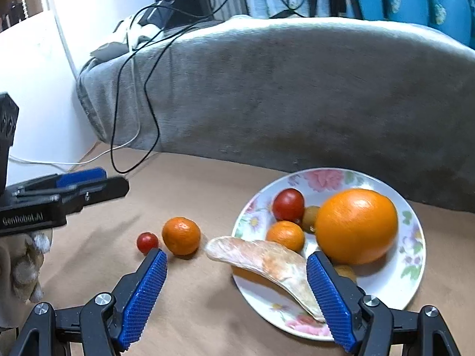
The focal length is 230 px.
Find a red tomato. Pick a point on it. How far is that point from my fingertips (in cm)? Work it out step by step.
Where the fingertips would meet: at (236, 256), depth ≈ 12.9 cm
Red tomato: at (288, 204), depth ≈ 21.4 cm
Forward = object depth − fingertip depth = 21.4 − 12.9 = 8.5 cm
Right of the fingertips ≈ 5.0 cm
Down from the fingertips ≈ -2.6 cm
Distance = √(forward² + right² + down²) = √(8.5² + 5.0² + (-2.6)²) = 10.2 cm
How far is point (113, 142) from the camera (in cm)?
47.5
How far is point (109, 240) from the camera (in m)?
0.27
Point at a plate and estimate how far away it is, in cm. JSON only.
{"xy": [393, 278], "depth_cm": 15.0}
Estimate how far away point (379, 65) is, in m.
0.15
